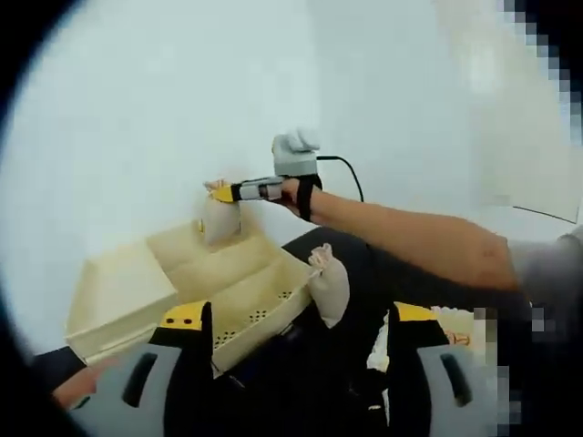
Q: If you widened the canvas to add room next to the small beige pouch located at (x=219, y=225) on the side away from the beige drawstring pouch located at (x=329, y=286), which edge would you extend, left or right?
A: left
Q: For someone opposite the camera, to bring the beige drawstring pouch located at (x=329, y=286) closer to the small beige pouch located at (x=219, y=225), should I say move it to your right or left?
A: right
